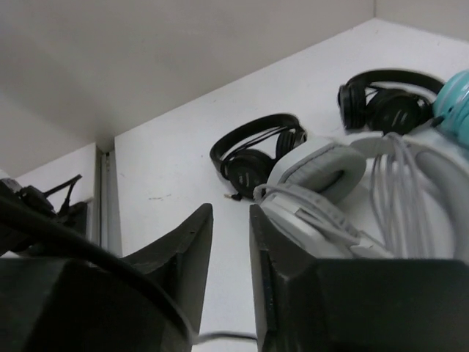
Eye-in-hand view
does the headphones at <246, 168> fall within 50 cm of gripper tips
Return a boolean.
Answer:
true
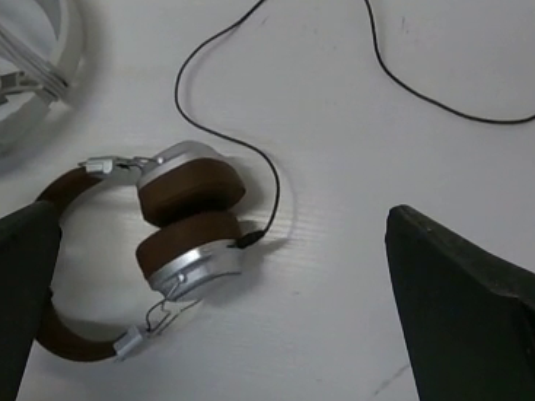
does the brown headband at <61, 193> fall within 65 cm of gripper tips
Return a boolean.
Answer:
true
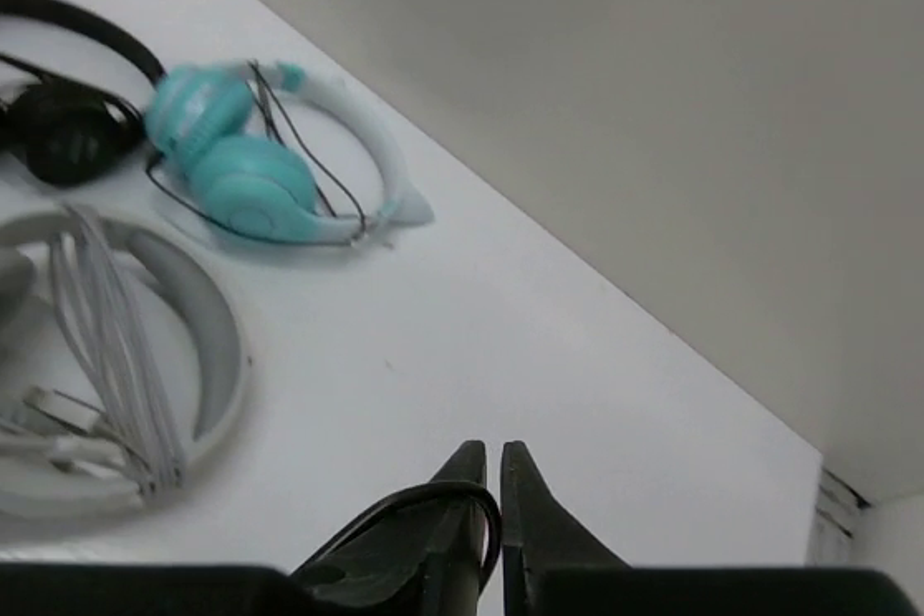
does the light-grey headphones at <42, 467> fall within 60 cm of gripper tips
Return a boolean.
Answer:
true
